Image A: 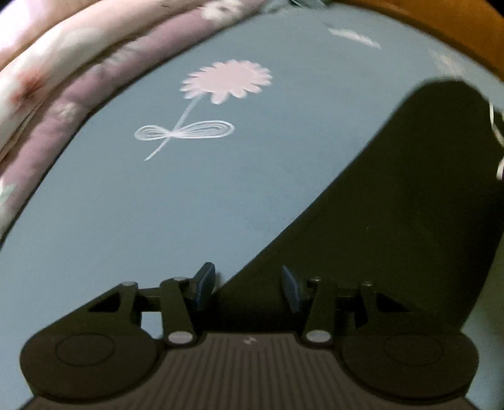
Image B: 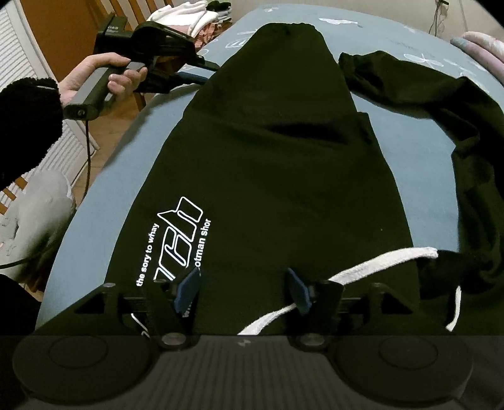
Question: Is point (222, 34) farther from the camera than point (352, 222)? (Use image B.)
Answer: Yes.

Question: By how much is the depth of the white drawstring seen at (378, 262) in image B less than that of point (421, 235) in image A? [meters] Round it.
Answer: 0.06 m.

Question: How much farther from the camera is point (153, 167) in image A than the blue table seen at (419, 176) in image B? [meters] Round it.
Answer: 0.09 m.

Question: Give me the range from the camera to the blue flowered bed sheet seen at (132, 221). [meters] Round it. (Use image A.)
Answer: ~0.23 m.

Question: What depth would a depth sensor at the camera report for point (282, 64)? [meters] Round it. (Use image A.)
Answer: ~0.37 m.

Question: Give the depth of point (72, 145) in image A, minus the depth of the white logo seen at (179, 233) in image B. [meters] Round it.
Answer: 0.16 m.

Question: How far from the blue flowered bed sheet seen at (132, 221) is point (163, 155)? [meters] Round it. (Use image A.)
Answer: ~0.09 m.

